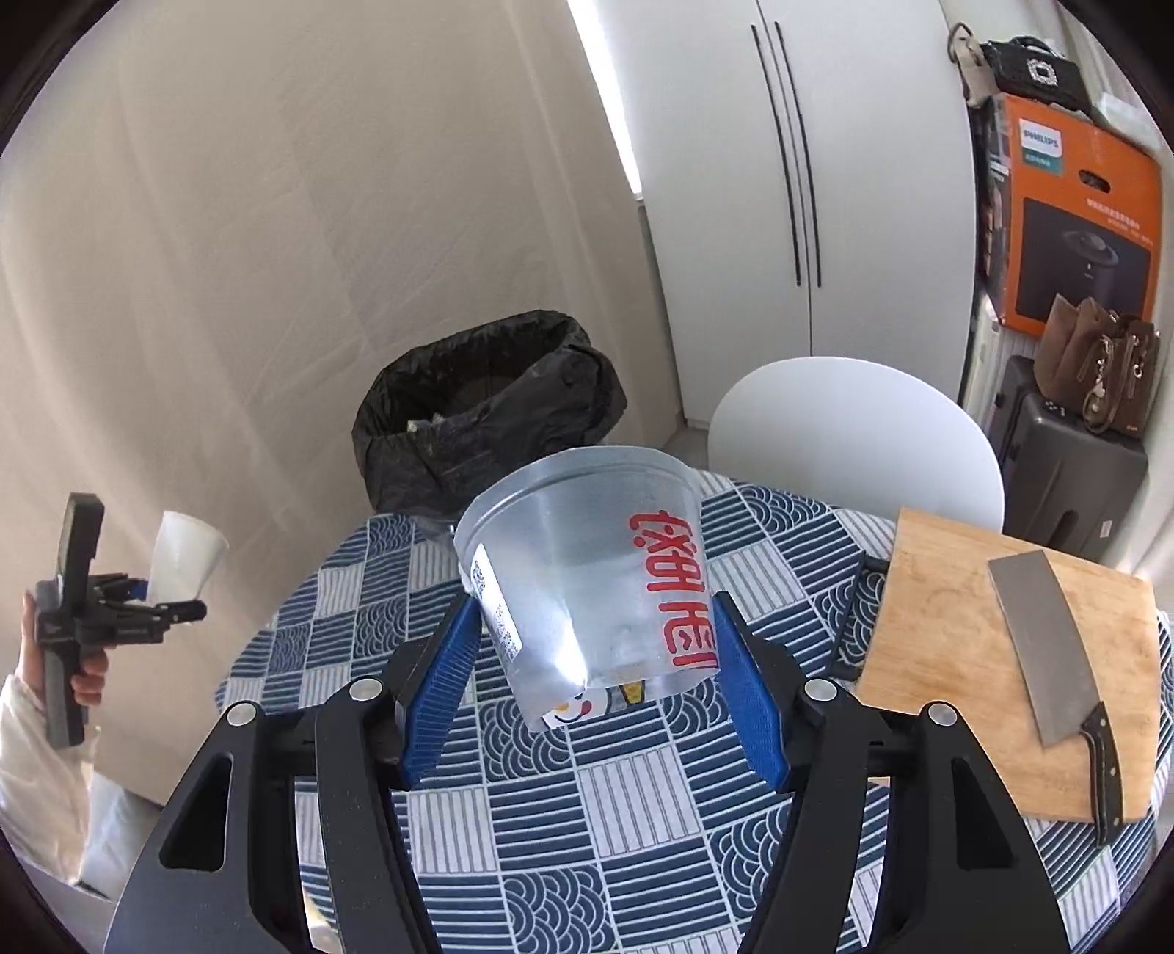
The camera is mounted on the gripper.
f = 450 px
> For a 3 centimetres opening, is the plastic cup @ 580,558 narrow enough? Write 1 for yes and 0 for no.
0
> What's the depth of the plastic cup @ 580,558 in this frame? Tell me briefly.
10.0 centimetres from the camera.
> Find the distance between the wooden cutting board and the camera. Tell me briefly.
Approximately 25.1 centimetres.
